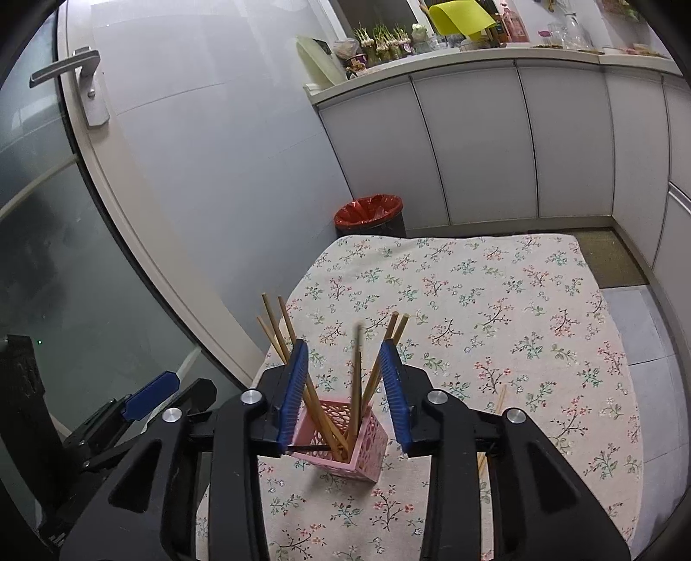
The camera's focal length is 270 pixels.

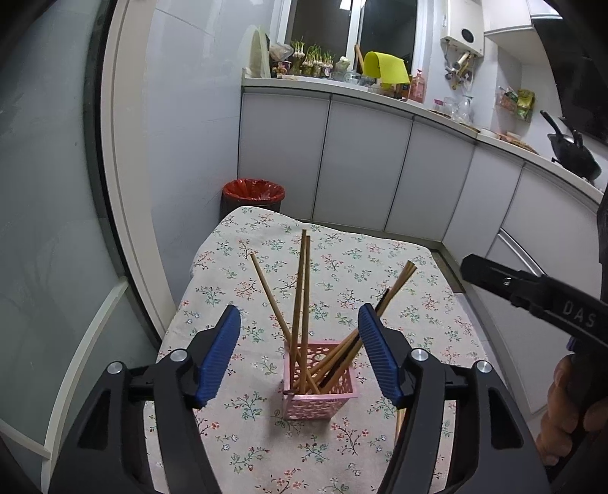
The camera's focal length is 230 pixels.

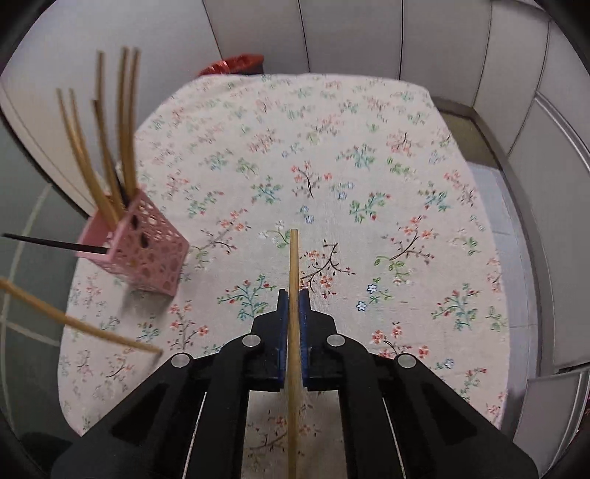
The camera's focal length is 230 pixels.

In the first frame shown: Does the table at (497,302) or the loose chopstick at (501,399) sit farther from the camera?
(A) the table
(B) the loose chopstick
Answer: (A) the table
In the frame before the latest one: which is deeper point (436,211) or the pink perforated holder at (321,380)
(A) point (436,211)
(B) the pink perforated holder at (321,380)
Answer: (A) point (436,211)
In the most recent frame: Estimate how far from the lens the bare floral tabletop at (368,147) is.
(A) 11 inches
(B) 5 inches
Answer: (A) 11 inches
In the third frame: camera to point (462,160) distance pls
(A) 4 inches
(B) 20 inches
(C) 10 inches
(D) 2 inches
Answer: (C) 10 inches
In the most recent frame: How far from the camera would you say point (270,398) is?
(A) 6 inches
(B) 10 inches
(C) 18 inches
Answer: (A) 6 inches
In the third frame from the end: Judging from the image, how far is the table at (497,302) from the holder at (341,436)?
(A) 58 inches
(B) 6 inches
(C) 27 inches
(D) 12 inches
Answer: (D) 12 inches
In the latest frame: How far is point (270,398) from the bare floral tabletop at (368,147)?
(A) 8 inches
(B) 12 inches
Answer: (B) 12 inches
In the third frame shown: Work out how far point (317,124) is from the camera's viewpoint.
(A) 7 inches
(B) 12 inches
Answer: (B) 12 inches
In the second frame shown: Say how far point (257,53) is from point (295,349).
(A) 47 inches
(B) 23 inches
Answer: (A) 47 inches
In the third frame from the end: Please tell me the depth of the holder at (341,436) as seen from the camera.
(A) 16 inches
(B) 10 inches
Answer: (B) 10 inches
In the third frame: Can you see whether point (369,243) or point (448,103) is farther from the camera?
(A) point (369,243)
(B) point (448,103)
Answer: (B) point (448,103)
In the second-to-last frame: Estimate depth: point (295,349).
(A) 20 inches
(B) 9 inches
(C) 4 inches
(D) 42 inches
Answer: (B) 9 inches
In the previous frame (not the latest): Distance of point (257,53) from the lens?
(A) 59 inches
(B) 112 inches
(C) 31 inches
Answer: (C) 31 inches
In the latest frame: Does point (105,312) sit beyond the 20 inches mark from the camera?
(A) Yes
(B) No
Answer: (B) No
